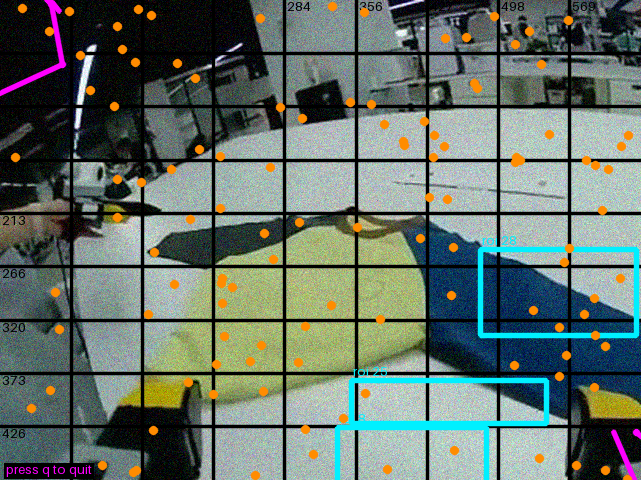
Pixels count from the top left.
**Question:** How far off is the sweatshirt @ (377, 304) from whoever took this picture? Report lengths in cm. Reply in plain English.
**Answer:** The depth of the sweatshirt @ (377, 304) is 31.0cm.

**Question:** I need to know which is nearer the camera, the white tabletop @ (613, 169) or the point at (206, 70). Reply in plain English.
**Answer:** In the depth comparison of the white tabletop @ (613, 169) and the point at (206, 70), the closer one is the white tabletop @ (613, 169).

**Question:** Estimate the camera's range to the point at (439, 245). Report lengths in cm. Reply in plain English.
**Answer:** The range from the camera to the point at (439, 245) is 36.0cm.

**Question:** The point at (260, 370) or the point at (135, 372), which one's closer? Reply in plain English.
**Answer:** Out of the point at (135, 372) and the point at (260, 370), closest to the camera is the point at (260, 370).

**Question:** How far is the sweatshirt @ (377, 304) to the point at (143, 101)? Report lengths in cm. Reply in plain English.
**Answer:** distance from the sweatshirt @ (377, 304) to the point at (143, 101) is roughly 599.5cm

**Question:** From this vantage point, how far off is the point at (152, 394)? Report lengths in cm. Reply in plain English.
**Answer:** Along the camera's viewing axis, the point at (152, 394) is 9.1cm out.

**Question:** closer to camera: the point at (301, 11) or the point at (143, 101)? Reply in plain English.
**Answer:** Between the point at (301, 11) and the point at (143, 101), the lens is nearest to the point at (301, 11).

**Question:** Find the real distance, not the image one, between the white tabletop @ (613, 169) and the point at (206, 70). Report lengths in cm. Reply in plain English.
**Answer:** Measured in 3D, the distance from the white tabletop @ (613, 169) to the point at (206, 70) is 631.6cm.

